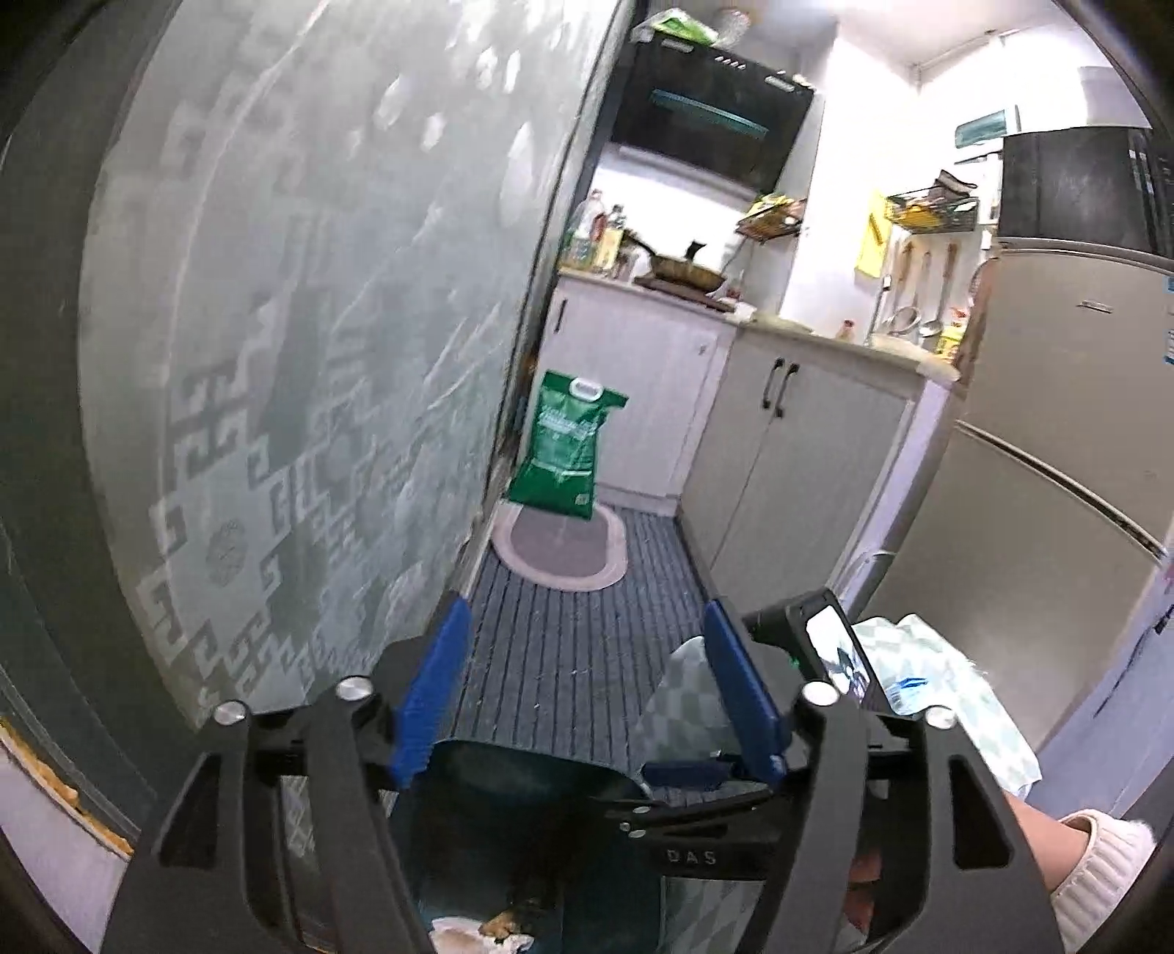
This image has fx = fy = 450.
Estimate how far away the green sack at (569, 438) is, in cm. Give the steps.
True size ≈ 41.9 cm
Opposite edges: (549, 510), (587, 381)
Size in pixels = sqrt((587 - 549)^2 + (510 - 381)^2) = 134 px
Depth = focal length * true size / size in pixels = 450 * 41.9 / 134 = 140.7 cm
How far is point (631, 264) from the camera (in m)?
1.401
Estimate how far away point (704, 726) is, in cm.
34.3
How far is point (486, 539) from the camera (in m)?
1.067
